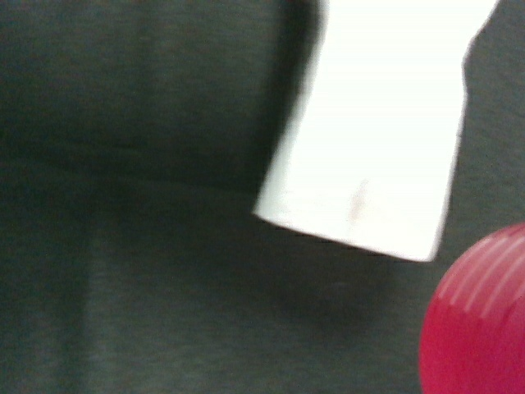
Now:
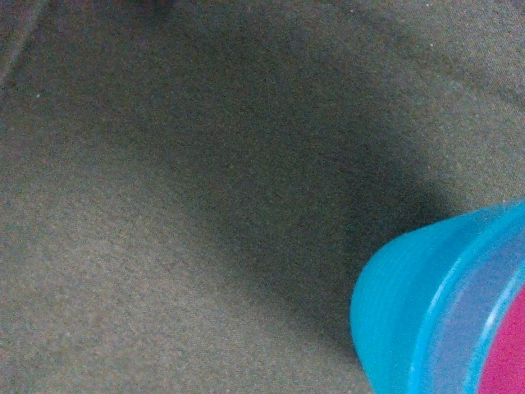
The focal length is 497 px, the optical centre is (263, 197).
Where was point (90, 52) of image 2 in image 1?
out of view
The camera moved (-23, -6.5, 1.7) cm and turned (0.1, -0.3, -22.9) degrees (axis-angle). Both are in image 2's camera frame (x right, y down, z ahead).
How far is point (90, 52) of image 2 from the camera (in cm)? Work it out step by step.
Match in image 1: out of view, so can't triangulate
Depth: about 17.1 cm
